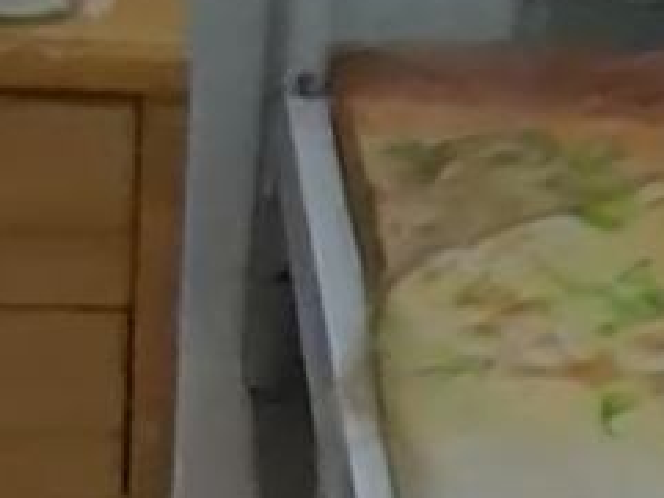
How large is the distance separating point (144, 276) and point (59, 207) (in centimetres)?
9.2

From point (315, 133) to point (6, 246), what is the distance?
0.375 m

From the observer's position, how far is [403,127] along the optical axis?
1479 mm

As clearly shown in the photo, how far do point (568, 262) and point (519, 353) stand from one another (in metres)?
0.127

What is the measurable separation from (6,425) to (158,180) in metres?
0.270

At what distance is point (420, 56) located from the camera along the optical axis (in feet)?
4.928

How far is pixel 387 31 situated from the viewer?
1.509 m

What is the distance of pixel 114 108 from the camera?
1270 mm

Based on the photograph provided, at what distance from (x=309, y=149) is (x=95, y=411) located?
339mm

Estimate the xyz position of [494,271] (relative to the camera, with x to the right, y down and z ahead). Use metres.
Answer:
(0.113, 0.015, 1.212)

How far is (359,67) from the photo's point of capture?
152.8 centimetres

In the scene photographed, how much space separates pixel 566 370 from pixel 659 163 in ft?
1.047

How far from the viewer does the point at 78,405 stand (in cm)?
142.4

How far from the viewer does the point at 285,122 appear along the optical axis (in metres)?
1.607

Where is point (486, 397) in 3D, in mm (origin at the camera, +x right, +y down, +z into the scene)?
(95, 92, 1075)

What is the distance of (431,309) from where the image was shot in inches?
45.40

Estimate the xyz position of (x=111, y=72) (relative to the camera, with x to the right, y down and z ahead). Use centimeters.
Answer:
(-15.9, -12.7, 125.8)

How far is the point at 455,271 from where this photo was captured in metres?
1.210
